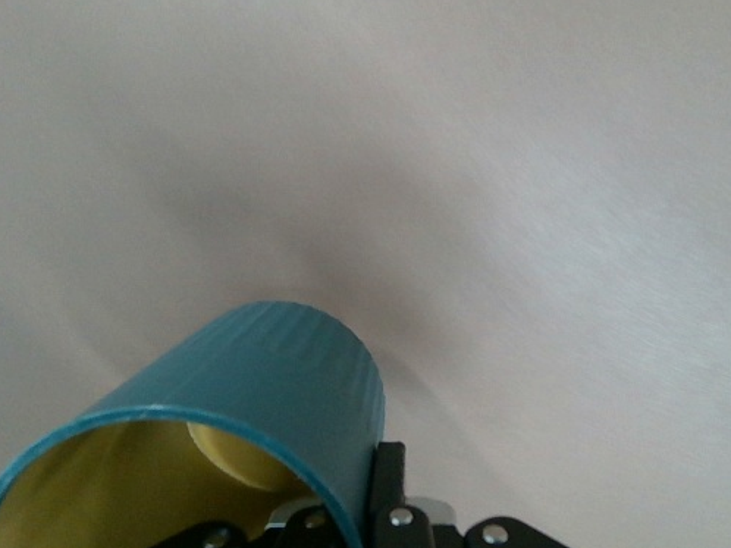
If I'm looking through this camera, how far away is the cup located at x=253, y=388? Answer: roughly 13.0 centimeters
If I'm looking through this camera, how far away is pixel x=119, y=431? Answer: roughly 17.5 centimeters
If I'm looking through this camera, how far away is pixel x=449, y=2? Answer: roughly 21.6 centimeters
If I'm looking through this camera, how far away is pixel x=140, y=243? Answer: roughly 24.8 centimeters
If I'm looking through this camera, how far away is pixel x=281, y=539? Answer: roughly 11.3 centimeters
